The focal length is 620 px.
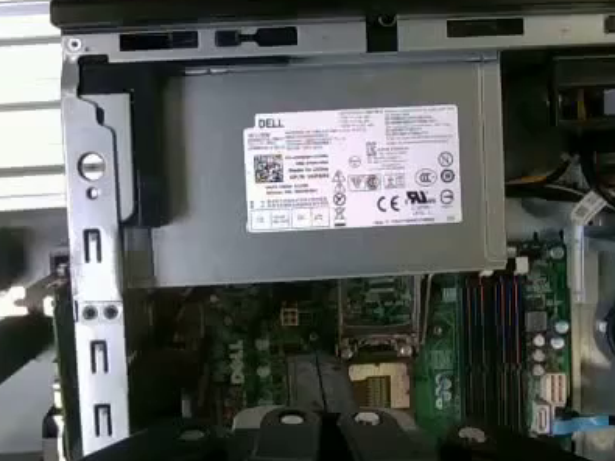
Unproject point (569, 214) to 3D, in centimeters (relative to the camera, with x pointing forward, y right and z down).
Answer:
(38.5, 16.0, -1.0)

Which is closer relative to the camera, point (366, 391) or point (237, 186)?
point (237, 186)

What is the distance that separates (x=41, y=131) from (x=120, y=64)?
0.188 m

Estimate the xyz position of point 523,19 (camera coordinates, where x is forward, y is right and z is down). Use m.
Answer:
(0.213, 0.074, -0.073)

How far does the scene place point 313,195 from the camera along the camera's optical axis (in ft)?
0.730

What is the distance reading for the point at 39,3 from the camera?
0.358 m

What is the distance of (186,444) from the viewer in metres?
0.110

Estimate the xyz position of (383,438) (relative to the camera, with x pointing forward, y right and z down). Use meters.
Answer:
(0.115, 0.014, 0.038)

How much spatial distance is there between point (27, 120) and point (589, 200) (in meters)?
0.331

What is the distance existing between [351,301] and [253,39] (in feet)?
0.652

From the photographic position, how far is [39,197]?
14.45 inches

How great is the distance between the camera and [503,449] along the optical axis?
0.375 ft

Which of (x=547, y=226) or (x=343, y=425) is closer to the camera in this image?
(x=343, y=425)

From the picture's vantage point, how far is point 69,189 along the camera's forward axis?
202 millimetres

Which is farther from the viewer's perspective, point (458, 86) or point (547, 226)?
point (547, 226)

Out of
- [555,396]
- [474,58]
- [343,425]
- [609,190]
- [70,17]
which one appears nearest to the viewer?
[343,425]

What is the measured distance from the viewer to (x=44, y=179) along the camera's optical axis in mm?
366

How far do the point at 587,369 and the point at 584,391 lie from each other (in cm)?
1.4

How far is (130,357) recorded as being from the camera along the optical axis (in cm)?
21.3

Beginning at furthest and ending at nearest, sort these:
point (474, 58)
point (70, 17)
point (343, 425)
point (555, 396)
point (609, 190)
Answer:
1. point (555, 396)
2. point (609, 190)
3. point (474, 58)
4. point (70, 17)
5. point (343, 425)

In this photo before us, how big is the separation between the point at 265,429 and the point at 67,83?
0.460ft

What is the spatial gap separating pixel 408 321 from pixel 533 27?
7.97 inches

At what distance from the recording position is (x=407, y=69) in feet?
0.725
